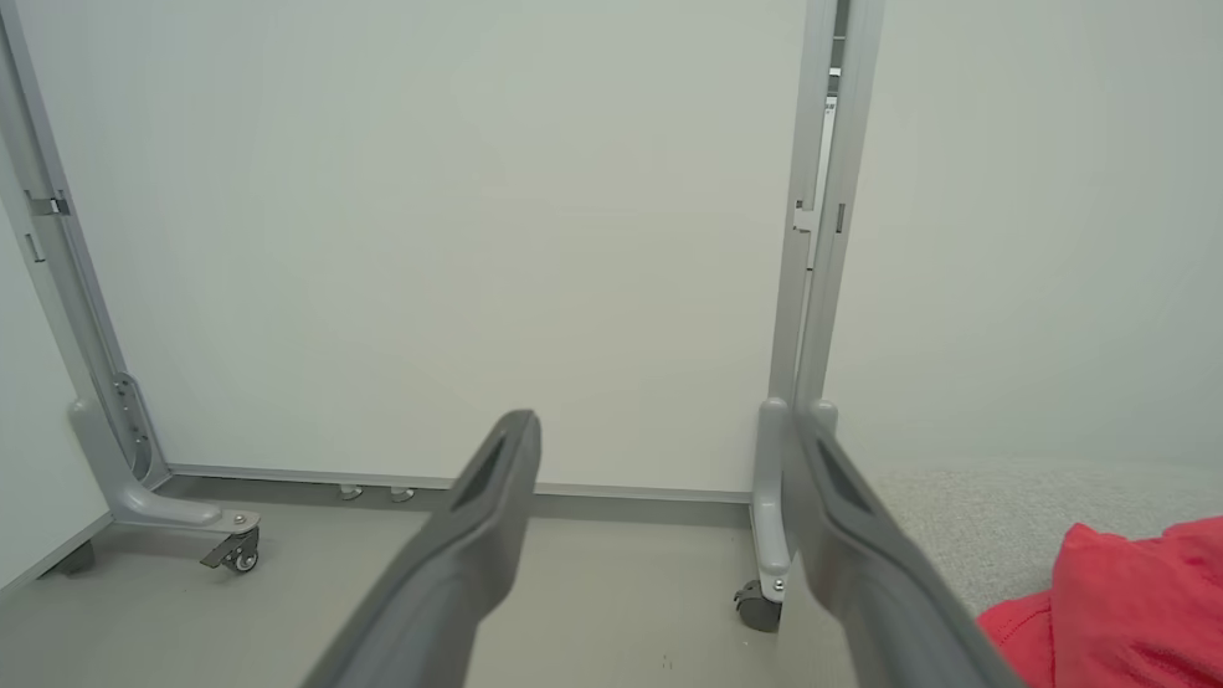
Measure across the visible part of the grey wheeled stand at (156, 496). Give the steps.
Real size ≈ 27.4 cm
Endpoints: (81, 444), (254, 564)
Size in pixels = √((254 - 81)² + (564 - 444)²) = 211 px
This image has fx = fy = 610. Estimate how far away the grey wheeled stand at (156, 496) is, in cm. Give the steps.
Distance = focal length × real size / size in pixels = 610 × 27.4 / 211 = 79.2 cm
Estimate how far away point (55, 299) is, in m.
0.73
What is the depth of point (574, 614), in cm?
77.8
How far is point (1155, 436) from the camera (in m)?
0.80
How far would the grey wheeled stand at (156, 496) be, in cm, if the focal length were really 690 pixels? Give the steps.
Distance = focal length × real size / size in pixels = 690 × 27.4 / 211 = 89.6 cm
